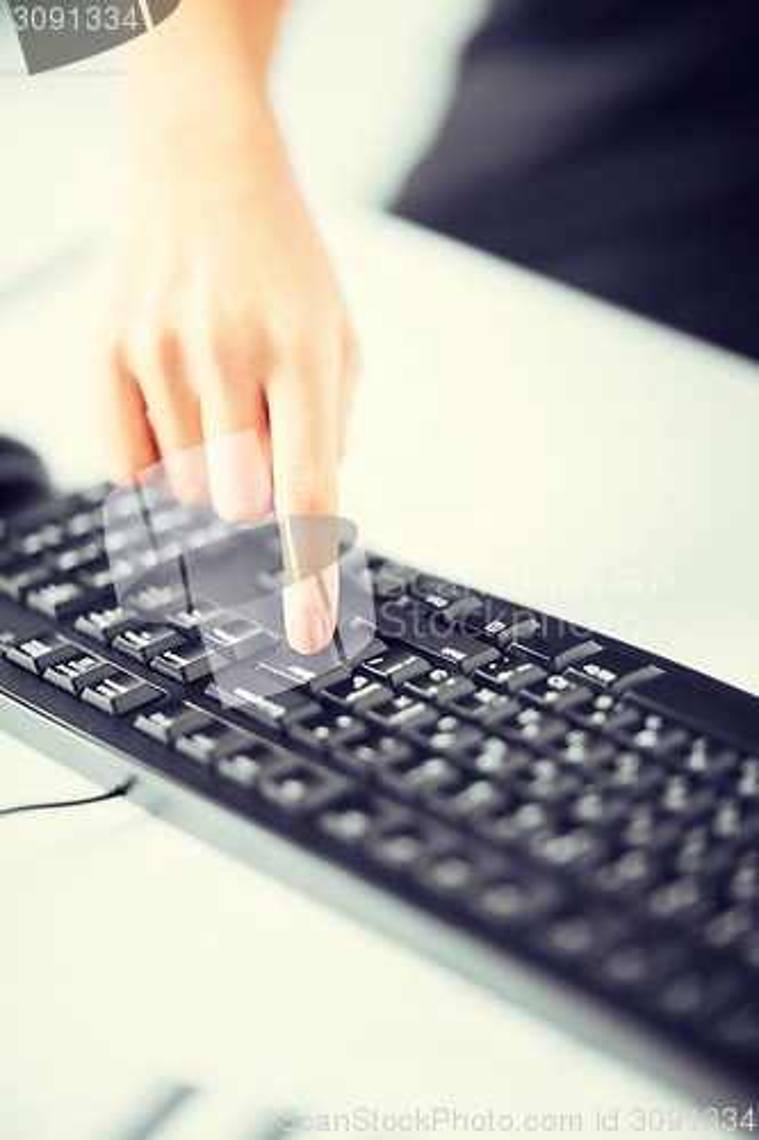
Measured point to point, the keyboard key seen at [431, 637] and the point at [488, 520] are 6 inches apart.
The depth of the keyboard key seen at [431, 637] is 32 inches.
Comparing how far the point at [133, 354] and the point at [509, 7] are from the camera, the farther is the point at [509, 7].
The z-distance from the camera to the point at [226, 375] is 36 inches.
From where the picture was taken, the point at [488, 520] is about 38 inches away.
